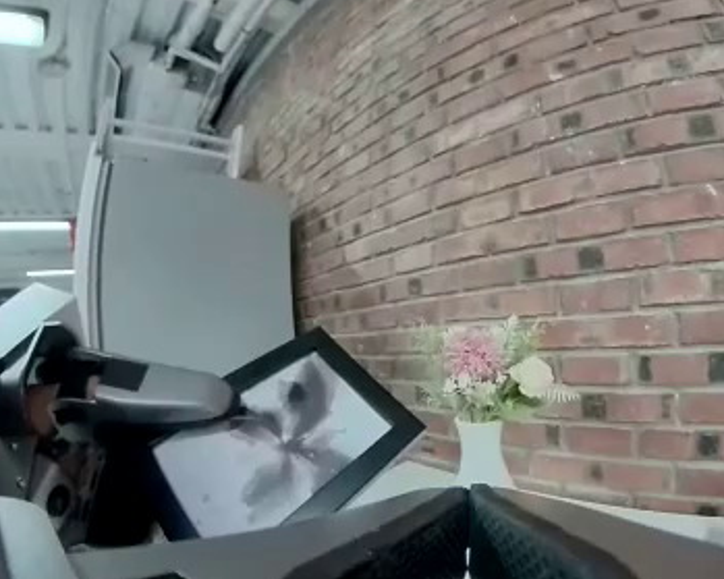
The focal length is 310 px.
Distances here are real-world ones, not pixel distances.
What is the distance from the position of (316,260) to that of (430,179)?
48.7 centimetres

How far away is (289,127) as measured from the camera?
1.28 metres

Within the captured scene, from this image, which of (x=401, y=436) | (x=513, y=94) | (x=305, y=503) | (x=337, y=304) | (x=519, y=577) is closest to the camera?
(x=519, y=577)

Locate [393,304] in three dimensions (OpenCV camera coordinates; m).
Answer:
(0.072, 0.034, 0.748)

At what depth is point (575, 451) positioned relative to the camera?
392mm

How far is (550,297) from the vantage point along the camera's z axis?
1.475ft

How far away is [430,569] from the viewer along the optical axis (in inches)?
2.77

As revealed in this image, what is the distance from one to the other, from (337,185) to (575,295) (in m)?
0.75

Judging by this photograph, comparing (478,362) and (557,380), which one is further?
(557,380)

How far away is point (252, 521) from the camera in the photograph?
0.498 ft

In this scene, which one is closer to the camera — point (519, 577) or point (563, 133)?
point (519, 577)

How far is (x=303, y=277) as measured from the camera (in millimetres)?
1098

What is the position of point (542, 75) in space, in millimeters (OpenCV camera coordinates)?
(305, -420, 474)

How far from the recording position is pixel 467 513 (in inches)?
3.36

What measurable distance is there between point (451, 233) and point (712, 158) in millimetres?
481

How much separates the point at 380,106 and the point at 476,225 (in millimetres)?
491

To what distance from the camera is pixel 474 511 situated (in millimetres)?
84

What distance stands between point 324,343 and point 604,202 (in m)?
0.46

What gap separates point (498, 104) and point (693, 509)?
814 millimetres

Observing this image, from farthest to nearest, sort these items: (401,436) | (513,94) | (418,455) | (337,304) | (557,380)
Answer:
1. (337,304)
2. (418,455)
3. (513,94)
4. (557,380)
5. (401,436)

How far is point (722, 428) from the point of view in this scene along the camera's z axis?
0.22 m

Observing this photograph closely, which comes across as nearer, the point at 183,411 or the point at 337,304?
the point at 183,411

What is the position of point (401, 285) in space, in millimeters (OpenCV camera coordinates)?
(89, -10, 729)
